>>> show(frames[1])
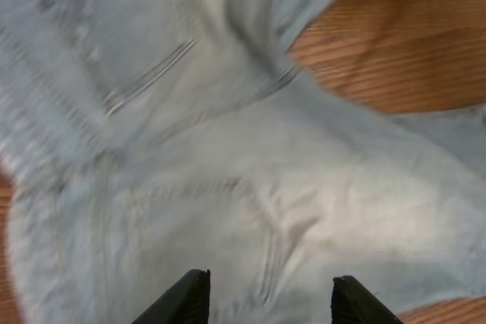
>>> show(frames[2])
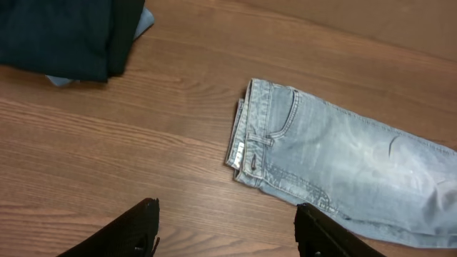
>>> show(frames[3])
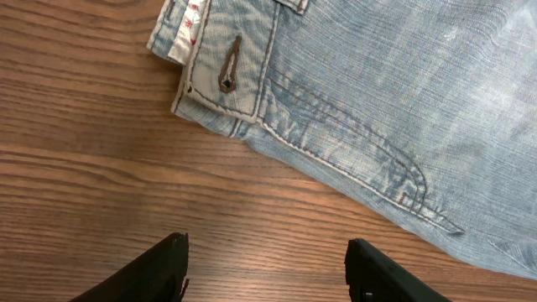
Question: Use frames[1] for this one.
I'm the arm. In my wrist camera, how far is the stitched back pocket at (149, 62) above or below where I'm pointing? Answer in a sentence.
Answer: Measured in the wrist cam image, the stitched back pocket at (149, 62)'s vertical distance from the end effector's aim line is 1.1 cm up.

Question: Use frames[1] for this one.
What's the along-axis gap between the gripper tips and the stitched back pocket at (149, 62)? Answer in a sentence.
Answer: Along the tool axis, the stitched back pocket at (149, 62) sits beyond the tool tip by 28.8 cm.

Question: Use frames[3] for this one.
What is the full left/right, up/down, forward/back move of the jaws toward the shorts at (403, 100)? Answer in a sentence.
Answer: Getting the fingertips onto the shorts at (403, 100) requires moving 8.6 cm right, 2.5 cm up and 10.0 cm forward.

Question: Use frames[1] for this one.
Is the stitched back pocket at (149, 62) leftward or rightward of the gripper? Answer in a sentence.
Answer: With the gripper as reference, the stitched back pocket at (149, 62) sits to the left.

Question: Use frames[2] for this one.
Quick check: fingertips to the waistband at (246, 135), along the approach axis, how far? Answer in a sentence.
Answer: Moving straight along its axis, the tool tip reaches the level of the waistband at (246, 135) after 31.3 cm.

